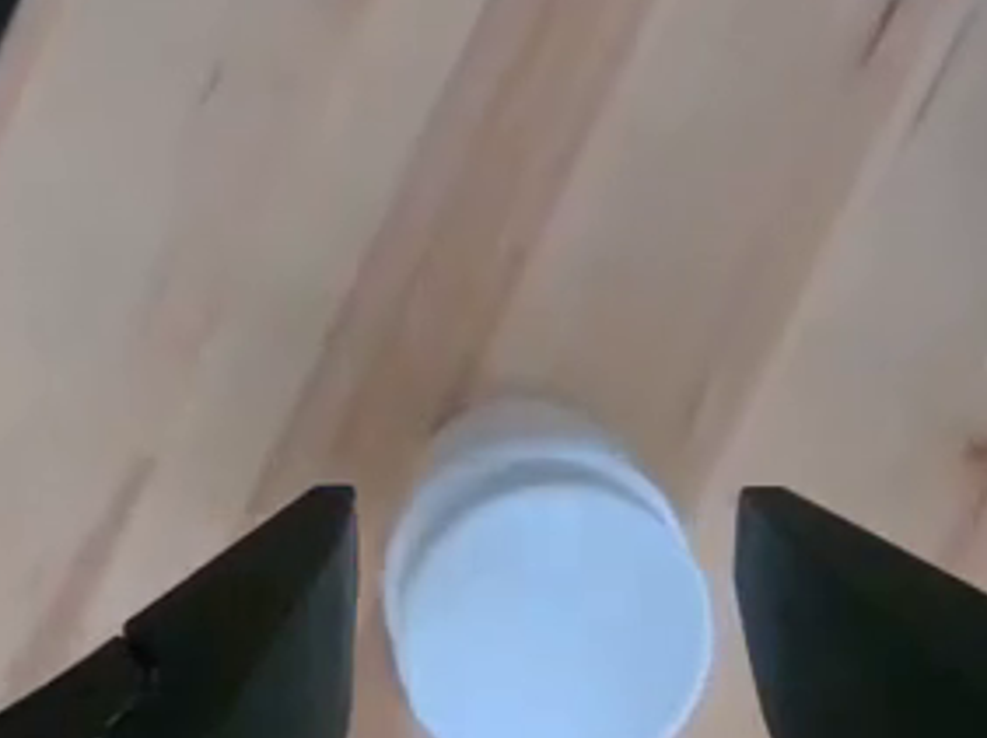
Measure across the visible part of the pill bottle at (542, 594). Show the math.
Real span ≈ 3.6 cm
Endpoints: (383, 594), (708, 594)
Span in pixels = 708 - 383 = 325 px
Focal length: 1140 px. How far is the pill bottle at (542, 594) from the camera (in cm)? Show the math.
Depth = focal length × real span / span in pixels = 1140 × 3.6 / 325 = 12.6 cm
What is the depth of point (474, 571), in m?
0.124
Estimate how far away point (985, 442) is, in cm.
19.3
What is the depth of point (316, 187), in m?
0.190
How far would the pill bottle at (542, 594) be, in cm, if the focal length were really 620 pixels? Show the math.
Depth = focal length × real span / span in pixels = 620 × 3.6 / 325 = 6.9 cm
